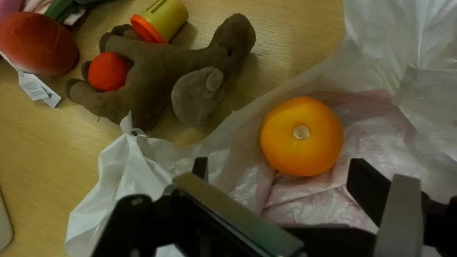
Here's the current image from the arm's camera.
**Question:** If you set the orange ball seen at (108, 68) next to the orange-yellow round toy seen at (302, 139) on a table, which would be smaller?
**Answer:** the orange ball

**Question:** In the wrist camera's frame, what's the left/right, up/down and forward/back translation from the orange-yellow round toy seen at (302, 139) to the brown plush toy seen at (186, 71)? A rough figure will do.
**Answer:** left: 11 cm, up: 7 cm, forward: 4 cm

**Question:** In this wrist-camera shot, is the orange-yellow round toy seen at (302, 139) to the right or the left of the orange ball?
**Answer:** right

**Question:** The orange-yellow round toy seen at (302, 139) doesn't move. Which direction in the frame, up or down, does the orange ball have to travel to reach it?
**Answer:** down

